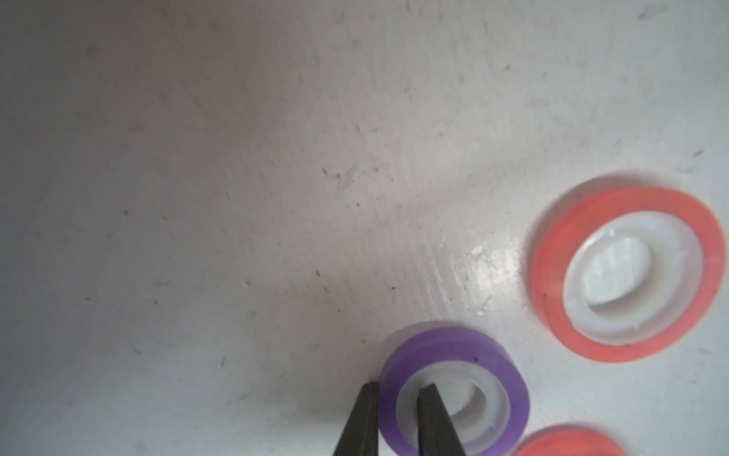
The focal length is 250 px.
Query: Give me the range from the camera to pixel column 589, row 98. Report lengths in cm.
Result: 6.6 centimetres
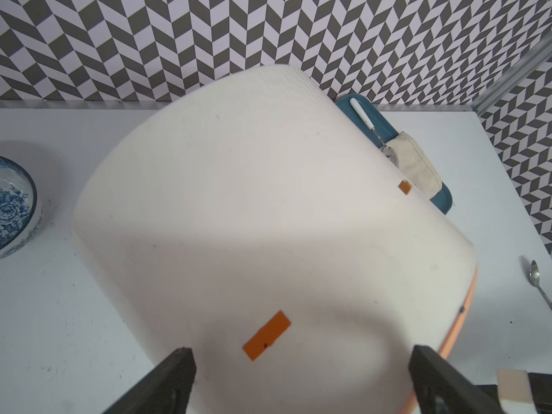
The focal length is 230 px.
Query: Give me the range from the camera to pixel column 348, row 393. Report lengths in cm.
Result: 8.5 centimetres
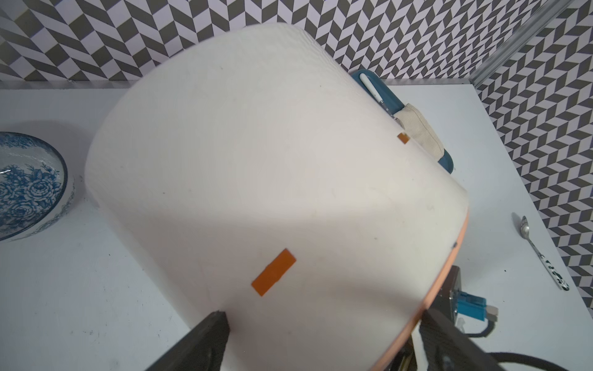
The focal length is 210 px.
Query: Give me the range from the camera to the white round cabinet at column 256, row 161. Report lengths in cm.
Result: 11.2 centimetres
